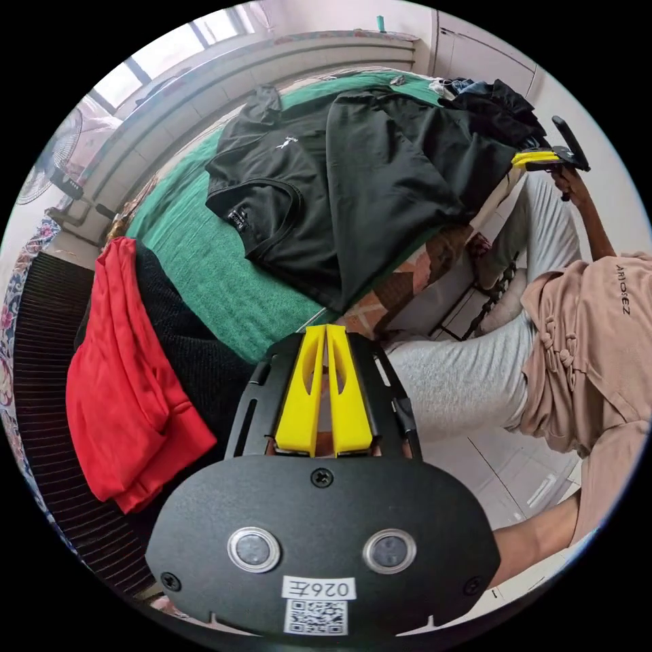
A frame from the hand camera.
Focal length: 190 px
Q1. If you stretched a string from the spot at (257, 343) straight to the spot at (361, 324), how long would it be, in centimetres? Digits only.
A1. 17.0

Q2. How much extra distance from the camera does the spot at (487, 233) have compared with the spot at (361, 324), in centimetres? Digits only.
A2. 33.0

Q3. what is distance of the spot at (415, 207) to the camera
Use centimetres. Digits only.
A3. 25.7

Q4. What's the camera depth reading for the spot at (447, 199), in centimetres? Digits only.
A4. 25.5

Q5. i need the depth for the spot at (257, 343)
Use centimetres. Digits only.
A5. 28.7

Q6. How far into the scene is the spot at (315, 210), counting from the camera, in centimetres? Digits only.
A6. 29.1

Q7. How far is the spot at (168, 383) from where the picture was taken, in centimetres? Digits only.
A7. 16.1

